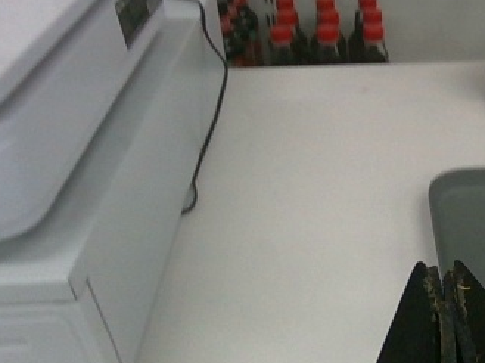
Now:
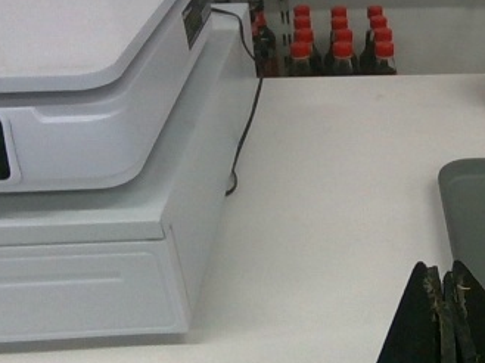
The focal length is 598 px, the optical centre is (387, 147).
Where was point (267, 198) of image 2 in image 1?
[231, 217]
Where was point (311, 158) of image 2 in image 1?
[285, 166]
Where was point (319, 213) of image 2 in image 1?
[290, 235]
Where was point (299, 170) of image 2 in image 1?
[270, 181]
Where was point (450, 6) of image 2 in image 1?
out of view
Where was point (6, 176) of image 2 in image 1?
out of view
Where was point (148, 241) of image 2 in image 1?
[56, 304]
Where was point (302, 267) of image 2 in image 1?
[267, 307]
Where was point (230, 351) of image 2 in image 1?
out of view
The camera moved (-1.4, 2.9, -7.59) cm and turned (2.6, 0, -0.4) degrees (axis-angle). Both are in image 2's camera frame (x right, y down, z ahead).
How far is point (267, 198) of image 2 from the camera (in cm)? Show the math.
In image 1: (231, 217)
Lens distortion: small
With the camera's turn undone = (231, 217) rotated by (-2.6, 0, 0.4) degrees = (229, 244)
Disparity in y = 244 - 198 = 46 px
Pixels from centre = 244 - 147 = 97 px
Depth = (focal length · move down - pixels from centre · move ahead) / disparity = (598 · 2.9 - 97 · (-7.59)) / 46 = (1734.2 - (-736.23)) / 46 = 2470.43 / 46 = 53.7 cm
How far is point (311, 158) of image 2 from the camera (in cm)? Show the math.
In image 1: (285, 166)
Lens distortion: small
With the camera's turn undone = (285, 166) rotated by (-2.6, 0, 0.4) degrees = (285, 193)
Disparity in y = 193 - 158 = 35 px
Pixels from centre = 193 - 147 = 46 px
Depth = (focal length · move down - pixels from centre · move ahead) / disparity = (598 · 2.9 - 46 · (-7.59)) / 35 = (1734.2 - (-349.14)) / 35 = 2083.34 / 35 = 59.5 cm
